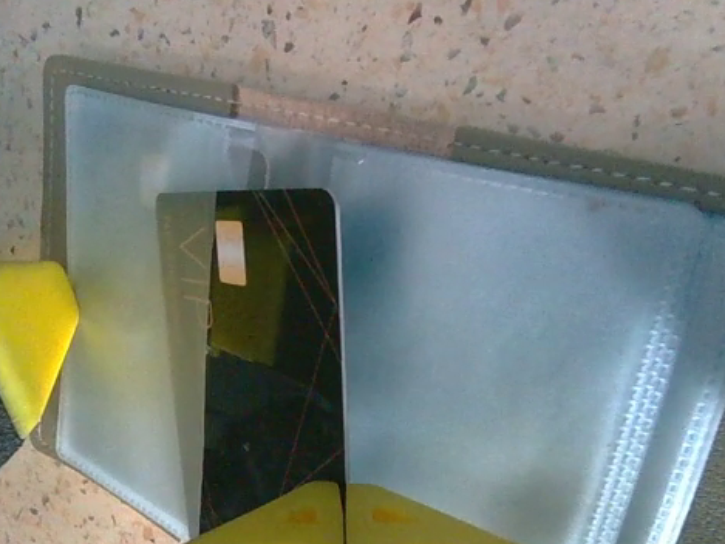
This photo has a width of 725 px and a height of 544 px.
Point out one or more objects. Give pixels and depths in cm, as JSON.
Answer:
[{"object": "black credit card", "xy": [266, 348], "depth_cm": 11.0}, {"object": "open card holder", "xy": [537, 379], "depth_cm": 10.0}]

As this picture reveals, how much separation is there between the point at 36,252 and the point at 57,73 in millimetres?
47

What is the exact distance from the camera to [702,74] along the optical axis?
0.09 meters

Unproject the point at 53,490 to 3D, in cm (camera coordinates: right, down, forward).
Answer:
(-8.8, 6.3, 16.6)

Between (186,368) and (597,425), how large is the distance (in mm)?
88

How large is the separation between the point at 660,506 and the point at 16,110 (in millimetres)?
170

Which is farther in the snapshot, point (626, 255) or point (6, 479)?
point (6, 479)

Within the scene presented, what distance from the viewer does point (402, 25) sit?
108mm

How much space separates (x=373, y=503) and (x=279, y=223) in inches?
1.99

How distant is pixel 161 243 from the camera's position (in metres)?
0.14

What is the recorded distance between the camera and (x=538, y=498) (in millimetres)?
103

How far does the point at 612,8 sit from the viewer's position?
0.306 feet

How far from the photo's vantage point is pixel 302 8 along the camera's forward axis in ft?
0.38

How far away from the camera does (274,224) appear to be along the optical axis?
4.28 inches

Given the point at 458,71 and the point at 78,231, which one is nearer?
the point at 458,71

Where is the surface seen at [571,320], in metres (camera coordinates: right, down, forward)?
(0.033, 0.008, 0.096)

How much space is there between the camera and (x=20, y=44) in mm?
152

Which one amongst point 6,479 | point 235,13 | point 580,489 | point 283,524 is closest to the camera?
point 283,524
